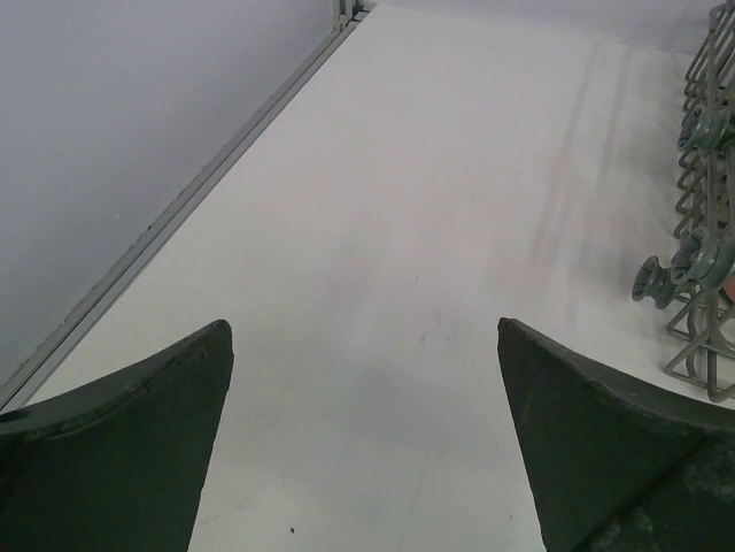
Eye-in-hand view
- Okay, the spot at <326, 512> versus the spot at <164, 388>: which one's closer to the camera?
- The spot at <164, 388>
- Tell me the distance between the camera and the spot at <565, 477>.
- 10.0 cm
- Say which is more distant from the camera: the spot at <32, 277> or the spot at <637, 21>.
- The spot at <637, 21>
- What's the distance from my viewpoint to the spot at <260, 223>?
- 33.7 cm
- How far away does the spot at <463, 462> sit from the point where this was shot?
- 23.2 cm
